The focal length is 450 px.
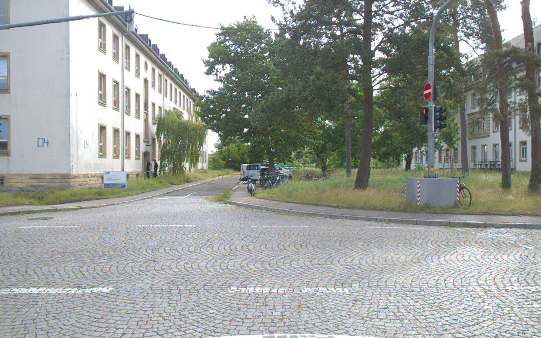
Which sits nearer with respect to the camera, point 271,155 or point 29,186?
point 29,186

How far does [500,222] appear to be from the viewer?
12.6m

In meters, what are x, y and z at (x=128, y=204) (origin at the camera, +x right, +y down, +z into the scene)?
(-6.37, 1.60, 19.75)

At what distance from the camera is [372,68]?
2066 cm

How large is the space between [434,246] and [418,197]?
22.9 ft

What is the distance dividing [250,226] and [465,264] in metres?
5.79

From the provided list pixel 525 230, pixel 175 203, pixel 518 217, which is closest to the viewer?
pixel 525 230

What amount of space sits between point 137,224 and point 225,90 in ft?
83.6

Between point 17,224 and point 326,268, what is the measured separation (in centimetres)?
996

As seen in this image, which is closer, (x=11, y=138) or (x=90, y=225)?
(x=90, y=225)

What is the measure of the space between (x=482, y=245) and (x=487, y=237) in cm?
115

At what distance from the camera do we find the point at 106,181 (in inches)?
1044

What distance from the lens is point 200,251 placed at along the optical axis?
8.14 meters

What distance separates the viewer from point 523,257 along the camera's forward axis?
7.54 metres

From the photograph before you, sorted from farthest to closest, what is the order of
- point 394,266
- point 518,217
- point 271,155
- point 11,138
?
point 271,155 > point 11,138 > point 518,217 > point 394,266

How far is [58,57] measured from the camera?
86.3 ft

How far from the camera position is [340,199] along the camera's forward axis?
58.8ft

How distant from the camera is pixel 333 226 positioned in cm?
1167

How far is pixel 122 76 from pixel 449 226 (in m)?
30.3

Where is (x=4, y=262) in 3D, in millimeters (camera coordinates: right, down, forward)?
(-4285, 1462, 7219)

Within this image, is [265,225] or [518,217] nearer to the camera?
[265,225]

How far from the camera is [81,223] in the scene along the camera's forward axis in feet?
41.3

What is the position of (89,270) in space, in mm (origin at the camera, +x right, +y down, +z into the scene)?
(-2742, 1473, 6734)
